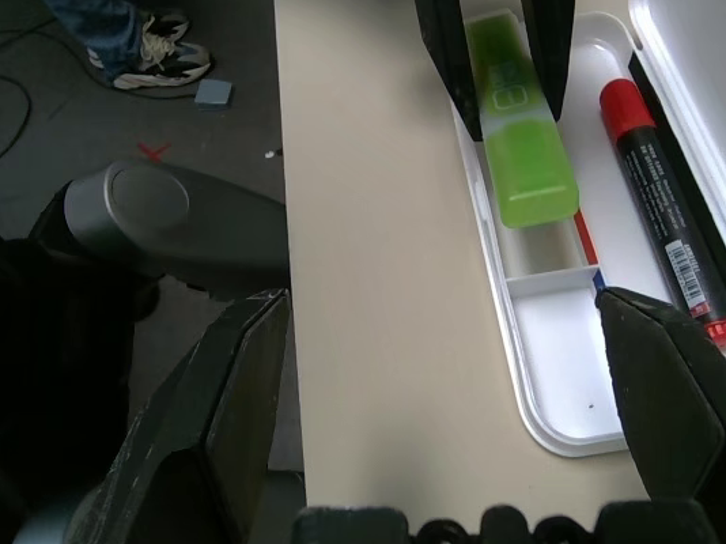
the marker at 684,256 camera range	19.4cm
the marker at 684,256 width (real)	1.6cm
